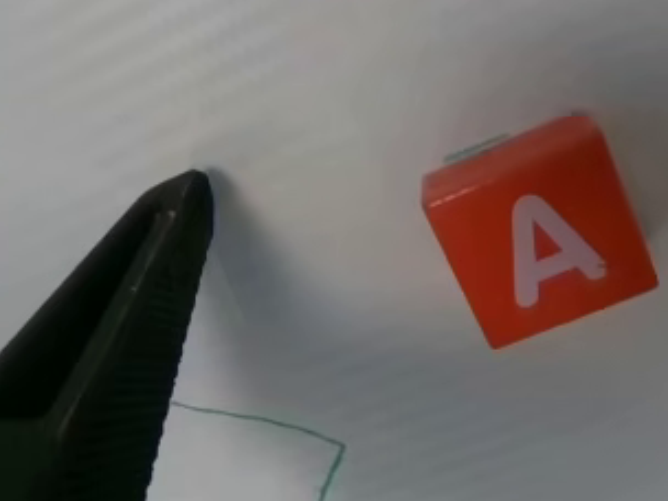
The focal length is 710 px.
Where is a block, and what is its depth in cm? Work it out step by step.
Location: (526, 207)
Edges: (502, 143), (571, 319)
Size in the image = √((571 - 502)² + (319 - 143)²) = 189 px
Actual size ≈ 3.1 cm
Depth = focal length × actual size / size in the image = 710 × 3.1 / 189 = 11.6 cm
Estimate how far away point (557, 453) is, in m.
0.145
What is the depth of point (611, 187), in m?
0.108
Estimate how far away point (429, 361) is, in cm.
13.8
